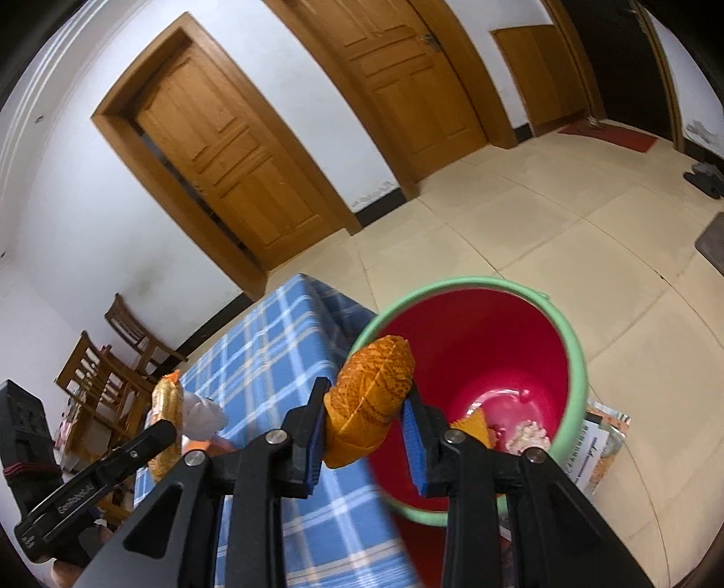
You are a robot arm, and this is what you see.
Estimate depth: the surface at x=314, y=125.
133.0 cm
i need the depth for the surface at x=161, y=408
15.5 cm
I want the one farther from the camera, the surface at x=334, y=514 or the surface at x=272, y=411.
the surface at x=272, y=411
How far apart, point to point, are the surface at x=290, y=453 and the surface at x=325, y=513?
15.3 cm
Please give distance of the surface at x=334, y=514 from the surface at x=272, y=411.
14.9 cm
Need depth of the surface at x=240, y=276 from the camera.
188.4 cm
